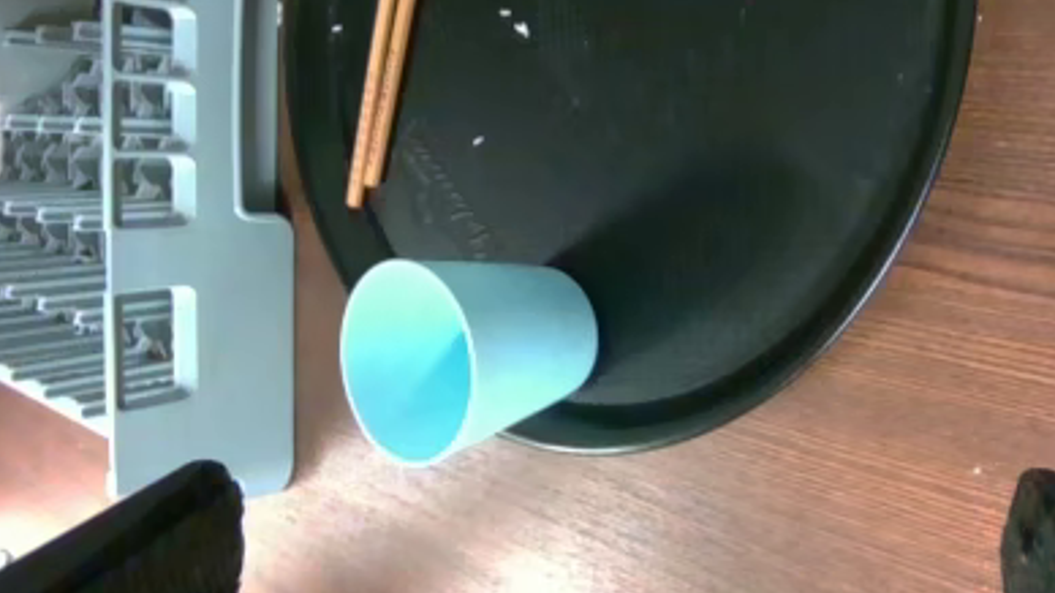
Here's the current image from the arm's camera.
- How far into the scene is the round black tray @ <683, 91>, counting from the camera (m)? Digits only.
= 0.349
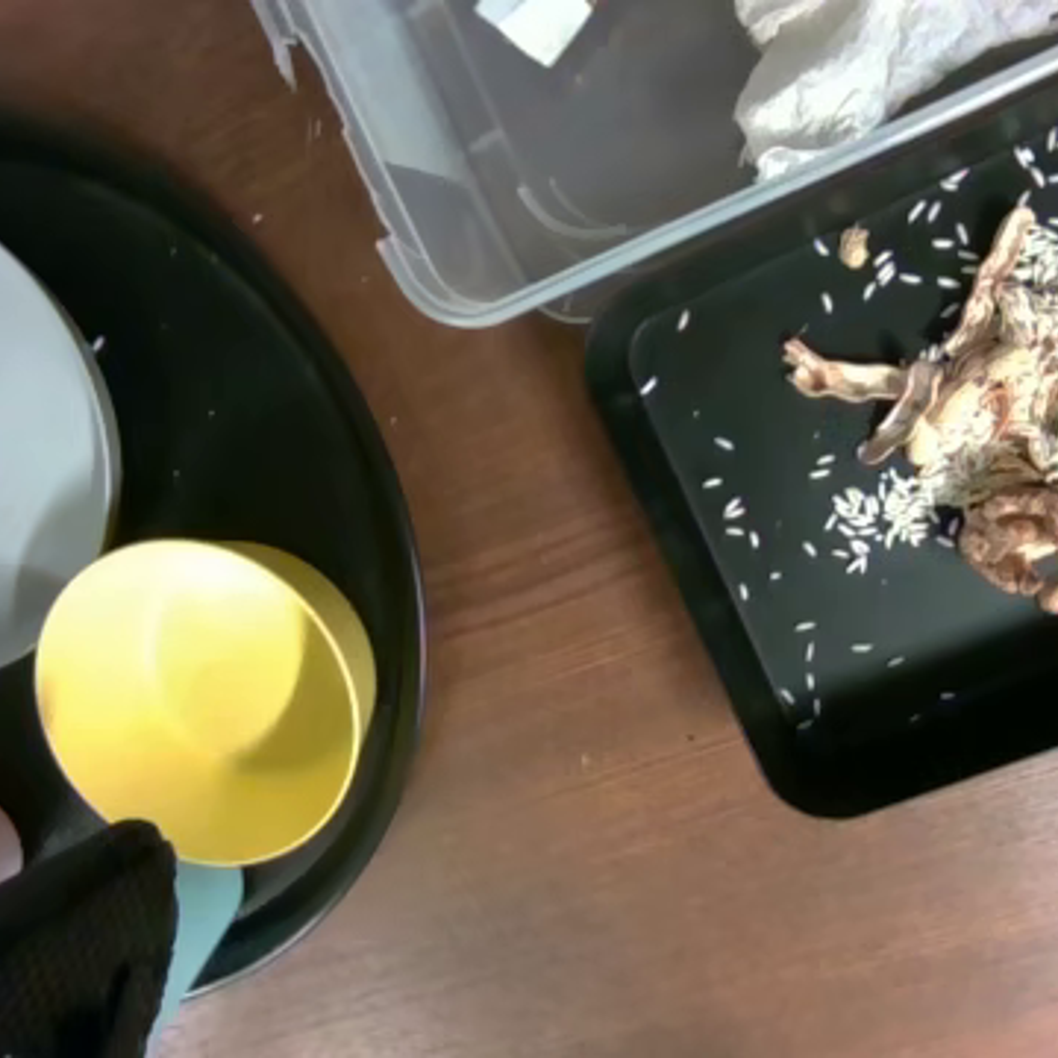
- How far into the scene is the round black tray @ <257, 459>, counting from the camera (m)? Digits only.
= 0.354
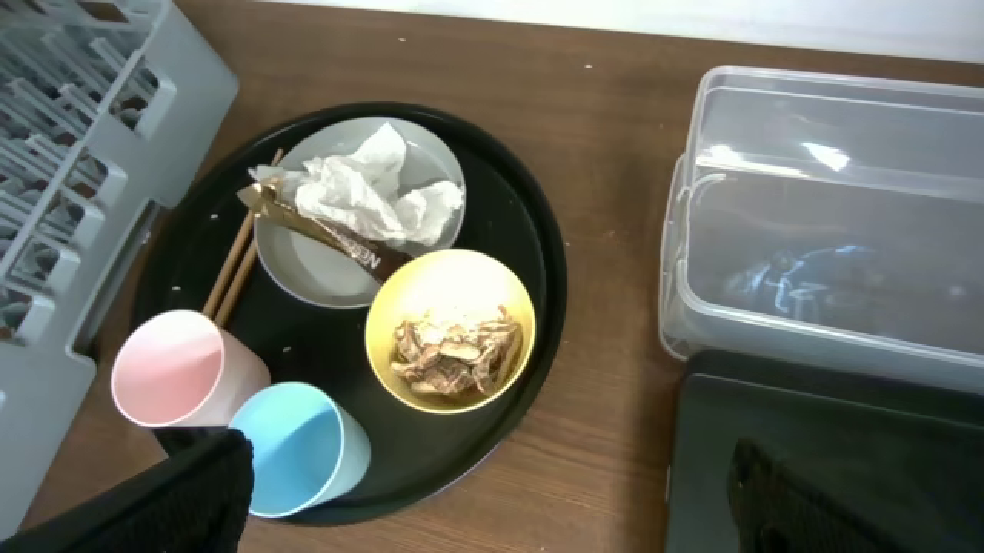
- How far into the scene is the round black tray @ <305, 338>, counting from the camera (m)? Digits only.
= 0.410
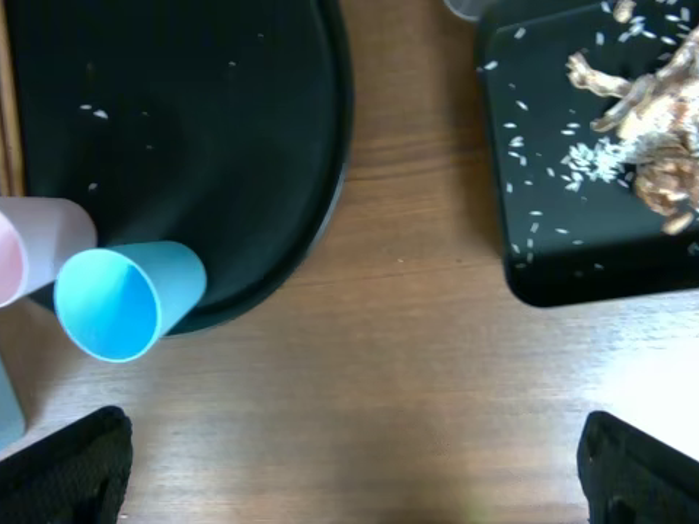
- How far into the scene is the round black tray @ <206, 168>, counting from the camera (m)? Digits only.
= 0.357
